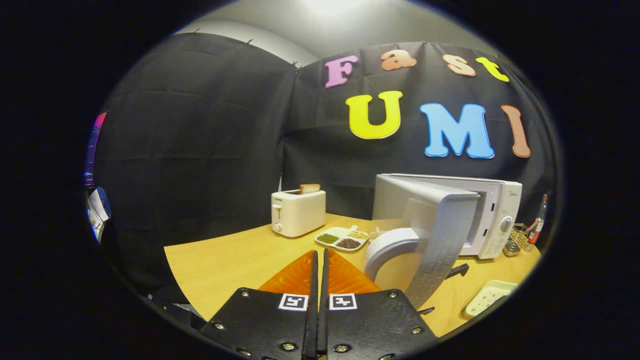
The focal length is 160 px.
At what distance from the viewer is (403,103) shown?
2.082ft

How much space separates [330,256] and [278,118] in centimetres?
105.1

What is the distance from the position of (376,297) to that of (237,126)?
97.4cm

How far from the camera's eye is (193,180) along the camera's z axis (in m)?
0.603

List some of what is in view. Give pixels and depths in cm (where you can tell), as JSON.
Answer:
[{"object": "bread slice", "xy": [309, 188], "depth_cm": 58.8}, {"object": "bottle", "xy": [540, 219]}, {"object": "wooden table", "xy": [225, 265], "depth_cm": 31.1}]

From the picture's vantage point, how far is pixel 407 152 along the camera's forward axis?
25.66 inches

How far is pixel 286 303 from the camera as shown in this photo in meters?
0.058

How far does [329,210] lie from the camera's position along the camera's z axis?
34.50 inches

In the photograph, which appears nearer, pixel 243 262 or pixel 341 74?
pixel 243 262

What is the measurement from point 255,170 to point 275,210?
0.472 meters

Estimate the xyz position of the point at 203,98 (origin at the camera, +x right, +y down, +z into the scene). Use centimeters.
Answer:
(-62.9, -52.2, 54.7)

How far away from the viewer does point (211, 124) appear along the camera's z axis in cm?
64.0

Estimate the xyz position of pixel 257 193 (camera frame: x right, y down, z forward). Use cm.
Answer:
(-39.3, 4.5, 90.1)

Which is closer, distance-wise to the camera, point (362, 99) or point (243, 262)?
point (243, 262)

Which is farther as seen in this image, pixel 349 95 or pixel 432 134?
pixel 349 95

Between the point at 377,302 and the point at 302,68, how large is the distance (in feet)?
4.934

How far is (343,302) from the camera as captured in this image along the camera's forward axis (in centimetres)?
6.1

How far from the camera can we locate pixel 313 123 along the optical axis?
91.3 centimetres
